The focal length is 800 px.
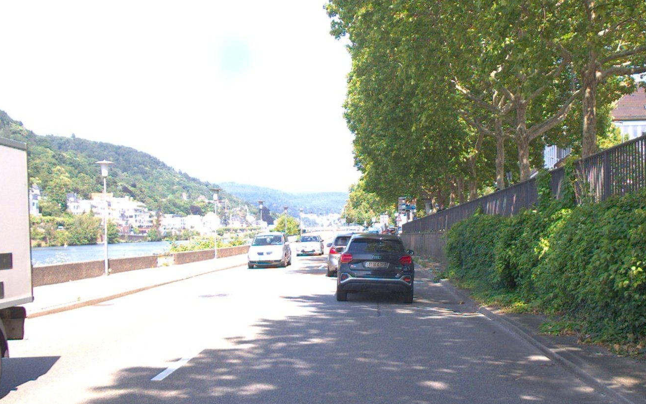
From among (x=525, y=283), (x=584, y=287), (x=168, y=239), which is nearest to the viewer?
(x=584, y=287)

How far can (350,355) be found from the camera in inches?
400

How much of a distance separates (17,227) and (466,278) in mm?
16314

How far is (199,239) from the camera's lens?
179 ft

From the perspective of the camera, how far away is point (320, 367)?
30.4 ft

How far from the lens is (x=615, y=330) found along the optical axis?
31.0ft

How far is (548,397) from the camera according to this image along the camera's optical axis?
739cm

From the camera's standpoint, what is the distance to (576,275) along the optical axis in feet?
36.9

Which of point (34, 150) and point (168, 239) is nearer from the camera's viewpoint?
point (34, 150)

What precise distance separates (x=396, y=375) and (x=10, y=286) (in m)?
4.08

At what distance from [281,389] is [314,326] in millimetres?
5352

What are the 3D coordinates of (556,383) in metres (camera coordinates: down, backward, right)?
(1.84, -8.26, 2.48)

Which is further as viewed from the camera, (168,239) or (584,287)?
(168,239)

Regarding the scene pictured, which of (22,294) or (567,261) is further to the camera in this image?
(567,261)

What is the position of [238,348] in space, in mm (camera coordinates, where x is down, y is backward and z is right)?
(1887, -10832, -1139)

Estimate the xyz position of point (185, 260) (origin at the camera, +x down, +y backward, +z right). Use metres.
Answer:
(2.95, -42.49, -7.22)

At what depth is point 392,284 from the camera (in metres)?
17.5

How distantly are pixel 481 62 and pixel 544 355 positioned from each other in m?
12.8

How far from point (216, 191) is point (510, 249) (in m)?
36.2

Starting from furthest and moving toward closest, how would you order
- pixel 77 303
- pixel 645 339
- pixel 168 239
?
pixel 168 239
pixel 77 303
pixel 645 339

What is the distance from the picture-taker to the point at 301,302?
17940 mm

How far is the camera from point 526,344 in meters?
11.1

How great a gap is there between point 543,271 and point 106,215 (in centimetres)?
1995
